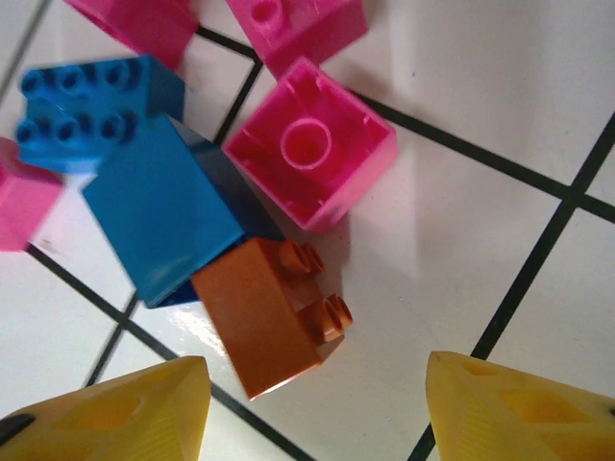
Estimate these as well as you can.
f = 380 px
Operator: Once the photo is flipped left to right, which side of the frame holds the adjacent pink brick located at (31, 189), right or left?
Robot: right
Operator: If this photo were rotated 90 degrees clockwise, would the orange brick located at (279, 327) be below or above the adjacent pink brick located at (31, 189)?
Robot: below
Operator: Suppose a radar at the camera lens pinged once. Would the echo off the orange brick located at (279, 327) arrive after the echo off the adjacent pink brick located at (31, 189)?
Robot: no
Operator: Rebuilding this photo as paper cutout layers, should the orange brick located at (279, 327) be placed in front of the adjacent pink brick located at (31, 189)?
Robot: yes
